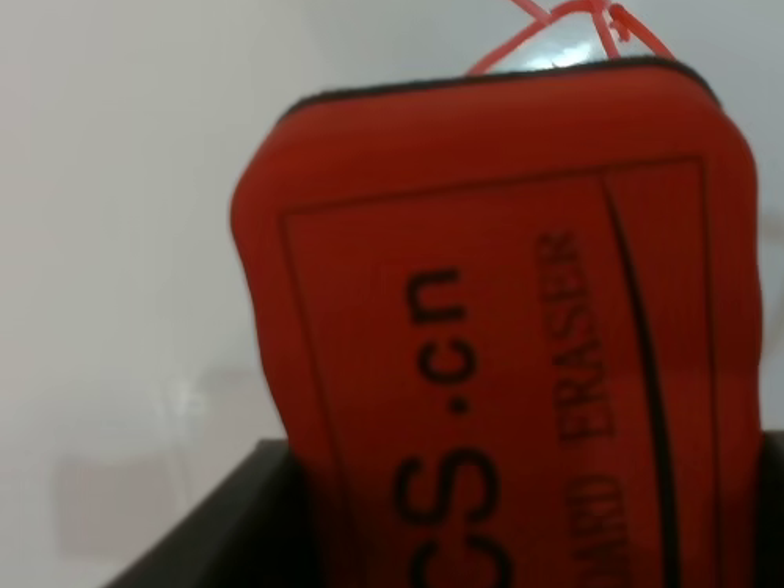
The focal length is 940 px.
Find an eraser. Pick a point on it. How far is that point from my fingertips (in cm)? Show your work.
Where the fingertips would meet: at (535, 488), depth ≈ 12.0 cm
Eraser: at (519, 364), depth ≈ 10.6 cm
Ahead = object depth − fingertip depth = 10.6 − 12.0 = -1.4 cm
Right of the fingertips ≈ -0.2 cm
Down from the fingertips ≈ -1.7 cm
Straight-line distance = √(ahead² + right² + down²) = √((-1.4)² + (-0.2)² + (-1.7)²) = 2.2 cm
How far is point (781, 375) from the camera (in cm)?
24.5
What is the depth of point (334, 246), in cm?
10.2
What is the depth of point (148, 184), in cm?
23.6
